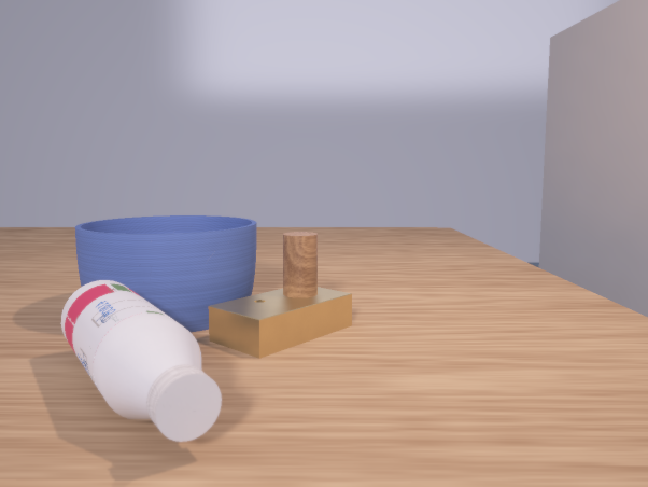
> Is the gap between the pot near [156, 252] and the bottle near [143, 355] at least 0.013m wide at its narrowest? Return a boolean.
True
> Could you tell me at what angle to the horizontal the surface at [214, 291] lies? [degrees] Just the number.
82
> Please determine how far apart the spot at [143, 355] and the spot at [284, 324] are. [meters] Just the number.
0.145
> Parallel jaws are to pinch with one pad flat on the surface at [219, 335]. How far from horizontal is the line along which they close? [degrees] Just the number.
0
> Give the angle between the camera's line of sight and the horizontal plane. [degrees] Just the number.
8
